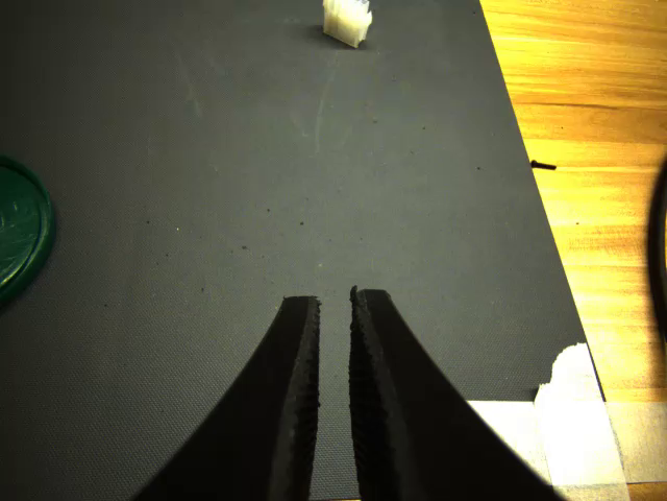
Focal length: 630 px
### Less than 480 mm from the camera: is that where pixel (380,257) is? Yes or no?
Yes

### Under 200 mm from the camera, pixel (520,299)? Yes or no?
No

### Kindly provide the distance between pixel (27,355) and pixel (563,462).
They're about 202 mm apart.

